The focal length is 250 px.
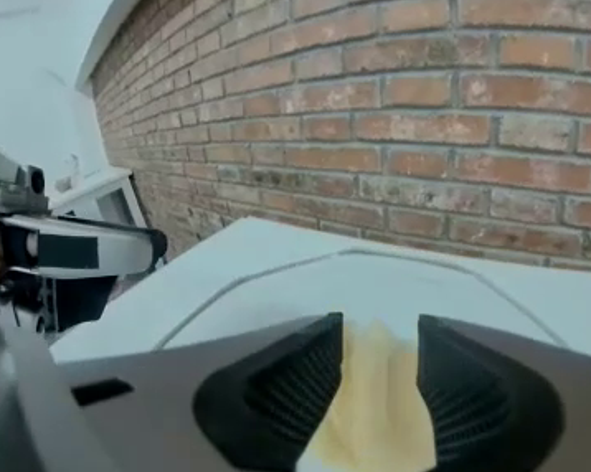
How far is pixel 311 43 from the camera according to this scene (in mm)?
386

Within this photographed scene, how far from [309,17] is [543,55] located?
1.319ft

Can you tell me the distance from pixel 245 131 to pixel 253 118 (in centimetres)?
5.0

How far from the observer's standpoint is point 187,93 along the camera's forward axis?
0.722 metres

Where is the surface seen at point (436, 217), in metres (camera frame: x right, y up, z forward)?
(0.246, 0.028, 0.392)

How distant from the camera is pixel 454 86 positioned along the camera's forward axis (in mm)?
269

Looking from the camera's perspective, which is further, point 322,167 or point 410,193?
point 322,167

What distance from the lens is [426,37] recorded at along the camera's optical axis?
25.7 centimetres

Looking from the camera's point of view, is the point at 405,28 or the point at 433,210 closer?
the point at 405,28

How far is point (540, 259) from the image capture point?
0.973ft

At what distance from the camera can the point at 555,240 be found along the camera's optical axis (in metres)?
0.265

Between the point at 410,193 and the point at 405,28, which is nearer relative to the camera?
the point at 405,28

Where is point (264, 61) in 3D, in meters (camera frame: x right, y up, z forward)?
(-0.087, 0.365, 0.476)

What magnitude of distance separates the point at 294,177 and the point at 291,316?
36.0 centimetres

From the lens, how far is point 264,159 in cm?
61.5

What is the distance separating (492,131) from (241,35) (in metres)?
0.568

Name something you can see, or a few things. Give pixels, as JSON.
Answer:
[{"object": "yellow sponge", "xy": [375, 416]}]

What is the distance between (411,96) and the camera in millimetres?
319
